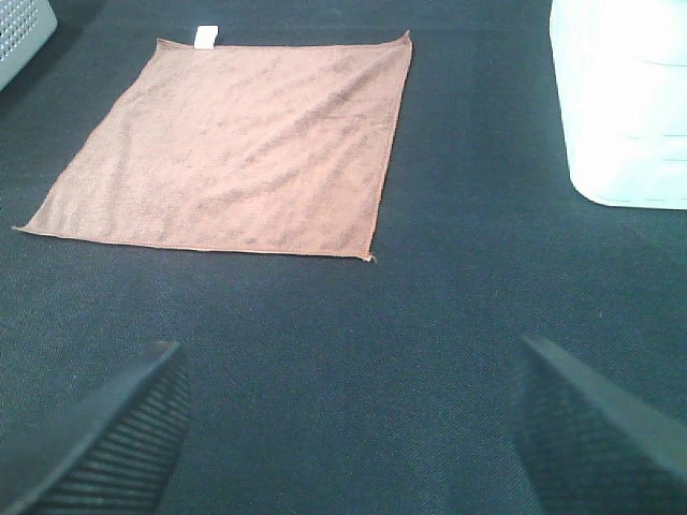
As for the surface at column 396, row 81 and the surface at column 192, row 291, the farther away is the surface at column 396, row 81.
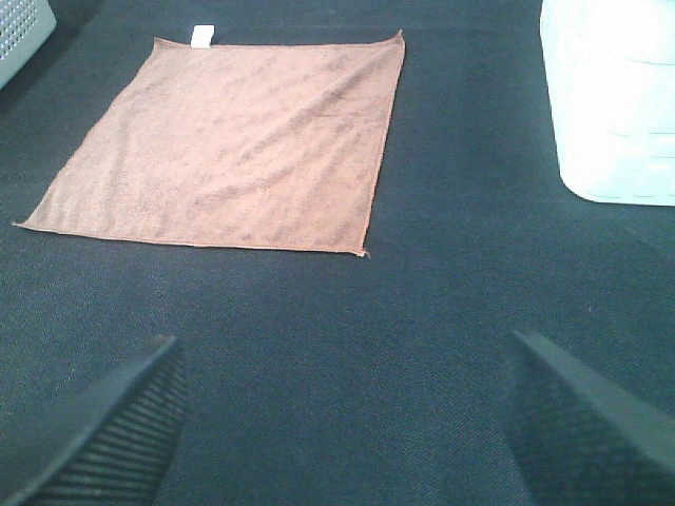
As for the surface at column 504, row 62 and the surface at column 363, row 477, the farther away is the surface at column 504, row 62.
